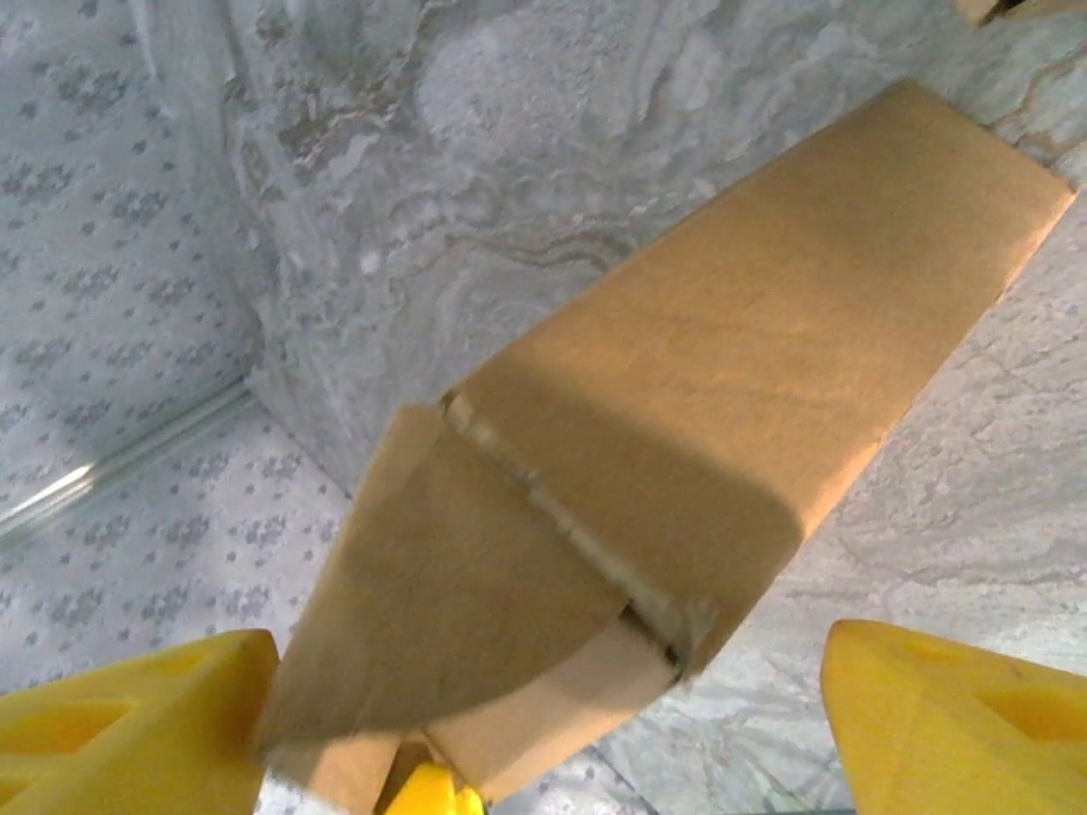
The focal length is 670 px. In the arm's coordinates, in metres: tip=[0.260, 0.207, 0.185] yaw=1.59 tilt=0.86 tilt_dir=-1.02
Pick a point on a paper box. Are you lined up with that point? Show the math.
Paper box: at (564, 533)
Spot straight below the gripper: (995, 200)
Error right in the picture ≈ -0.006 m
Error up in the picture ≈ 0.016 m (measured parallel to the ground, though from here the point appears below the landing spot)
Picture right, in the arm's axes = (cos(yaw), sin(yaw)) = (cos(1.59), sin(1.59)) = (-0.019, 1.000)
Picture up, in the arm's axes = (-sin(yaw), cos(yaw)) = (-1.000, -0.019)
Move = error right × picture right + error up × picture up = -0.006 × (-0.019, 1.000) + 0.016 × (-1.000, -0.019) = (-0.016, -0.006) m
Goal = tip + move = (0.260, 0.207) + (-0.016, -0.006) = (0.244, 0.201) m
Distance to move = √((-0.016)² + (-0.006)²) = 0.017 m
Lined up (within 0.02 m)? 0.017 < 0.02, so yes
